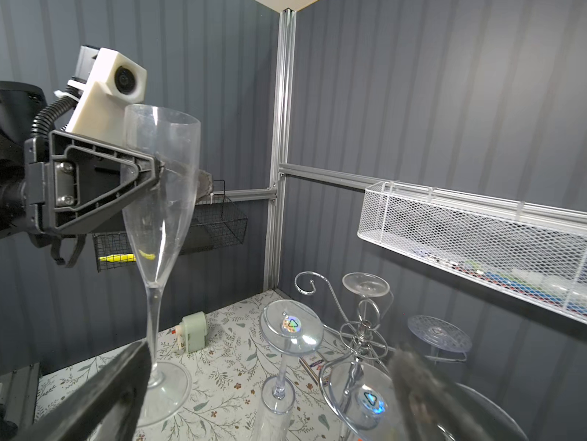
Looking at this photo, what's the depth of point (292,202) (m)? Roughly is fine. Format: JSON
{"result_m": 0.93}

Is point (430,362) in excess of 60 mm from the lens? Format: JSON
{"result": true}

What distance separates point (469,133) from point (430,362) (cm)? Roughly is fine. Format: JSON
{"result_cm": 57}

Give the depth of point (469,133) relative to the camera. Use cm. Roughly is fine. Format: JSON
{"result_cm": 52}

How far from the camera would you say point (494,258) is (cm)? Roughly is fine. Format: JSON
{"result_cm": 45}

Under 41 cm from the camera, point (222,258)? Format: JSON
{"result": false}

